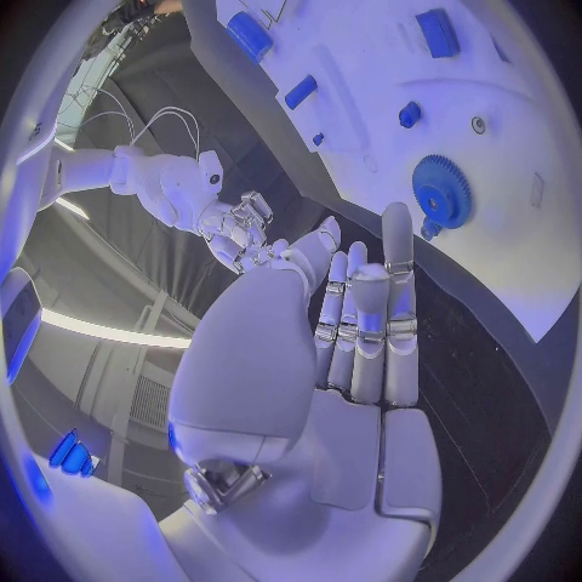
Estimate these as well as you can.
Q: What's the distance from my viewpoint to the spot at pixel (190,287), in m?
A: 1.209 meters
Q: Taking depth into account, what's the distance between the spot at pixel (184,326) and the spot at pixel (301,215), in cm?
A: 247.4 centimeters
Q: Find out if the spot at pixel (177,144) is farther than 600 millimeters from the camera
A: yes
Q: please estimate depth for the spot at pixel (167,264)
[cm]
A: 106.5 centimeters
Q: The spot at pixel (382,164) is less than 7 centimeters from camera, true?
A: no
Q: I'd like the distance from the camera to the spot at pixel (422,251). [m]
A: 0.206 meters
